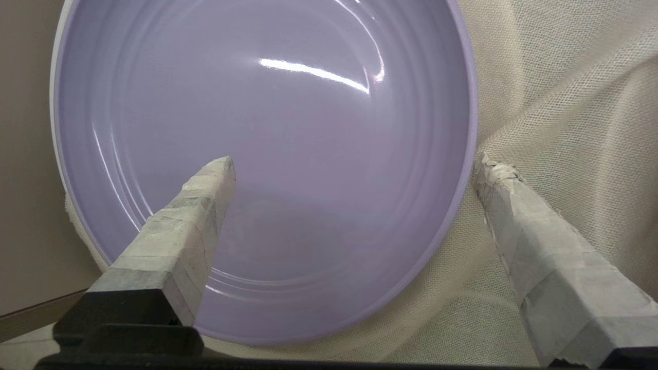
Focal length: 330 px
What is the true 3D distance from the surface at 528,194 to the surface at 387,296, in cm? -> 7.1
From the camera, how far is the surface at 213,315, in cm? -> 16.8
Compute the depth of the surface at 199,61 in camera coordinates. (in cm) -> 17.4
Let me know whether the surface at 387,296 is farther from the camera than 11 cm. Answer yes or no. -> yes
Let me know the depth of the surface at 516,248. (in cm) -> 8.9
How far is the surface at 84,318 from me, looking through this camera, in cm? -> 6.6
